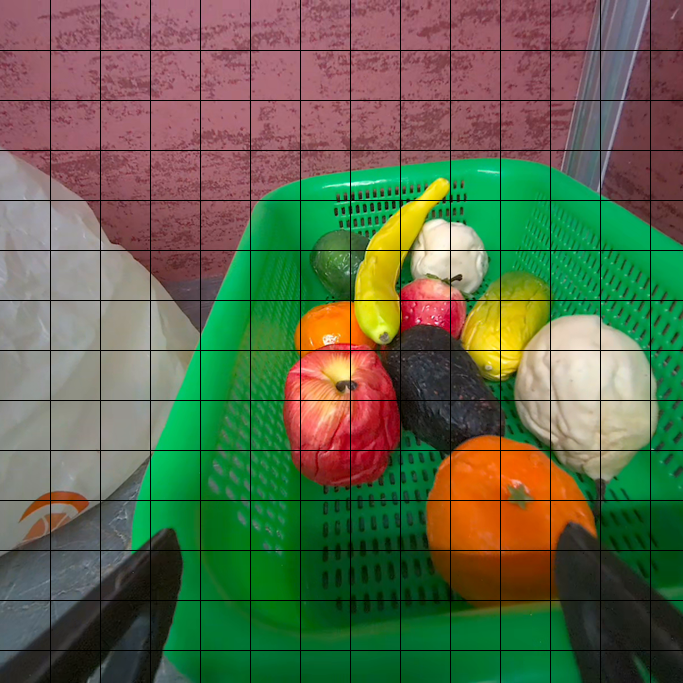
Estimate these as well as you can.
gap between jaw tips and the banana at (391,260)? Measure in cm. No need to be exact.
24 centimetres

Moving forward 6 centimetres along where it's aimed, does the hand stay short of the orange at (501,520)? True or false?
false

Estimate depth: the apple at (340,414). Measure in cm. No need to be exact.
18 centimetres

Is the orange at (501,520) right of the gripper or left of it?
right

